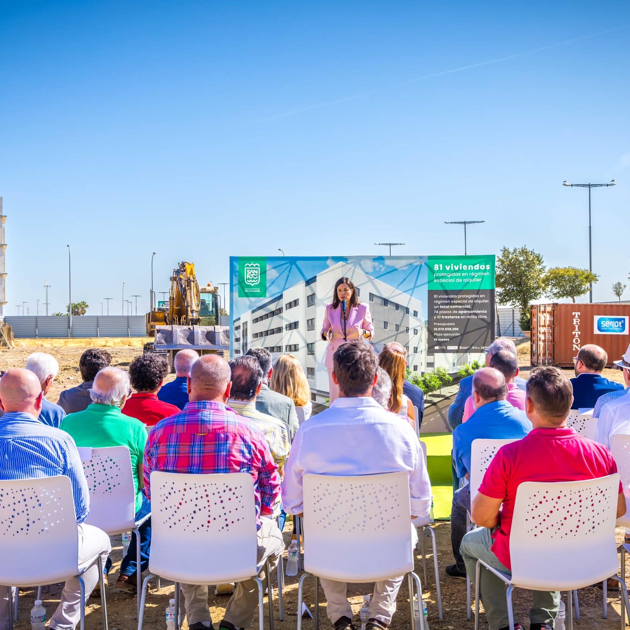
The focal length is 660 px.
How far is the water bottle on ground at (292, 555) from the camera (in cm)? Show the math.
Edge pixels: (294, 539), (290, 576)
Physical size ≈ 26.1 cm
Size in pixels = √((294 − 290)² + (576 − 539)²) = 37 px
Distance = focal length × physical size ÷ size in pixels = 660 × 26.1 ÷ 37 = 465.6 cm
